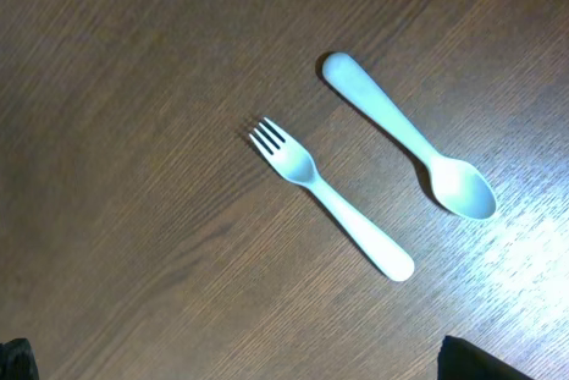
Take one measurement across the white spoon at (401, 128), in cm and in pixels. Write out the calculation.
Actual span ≈ 16.1 cm
Edge pixels: (329, 56), (488, 216)
Span in pixels = √((488 − 329)² + (216 − 56)²) = 226 px
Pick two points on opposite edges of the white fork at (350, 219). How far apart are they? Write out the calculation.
Actual span ≈ 16.0 cm
Edge pixels: (257, 126), (408, 277)
Span in pixels = √((408 − 257)² + (277 − 126)²) = 214 px
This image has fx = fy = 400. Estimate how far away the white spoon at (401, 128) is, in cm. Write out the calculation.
Distance from the camera = focal length × actual span ÷ span in pixels = 400 × 16.1 ÷ 226 = 28.5 cm
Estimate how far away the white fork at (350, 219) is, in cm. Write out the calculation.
Distance from the camera = focal length × actual span ÷ span in pixels = 400 × 16.0 ÷ 214 = 29.9 cm
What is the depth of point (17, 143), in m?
0.312
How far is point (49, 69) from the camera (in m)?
0.301
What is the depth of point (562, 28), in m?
0.268
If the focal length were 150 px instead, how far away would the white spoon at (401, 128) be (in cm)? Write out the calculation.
Distance from the camera = focal length × actual span ÷ span in pixels = 150 × 16.1 ÷ 226 = 10.7 cm
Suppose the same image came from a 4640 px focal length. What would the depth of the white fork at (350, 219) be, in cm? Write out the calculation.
Distance from the camera = focal length × actual span ÷ span in pixels = 4640 × 16.0 ÷ 214 = 346.9 cm
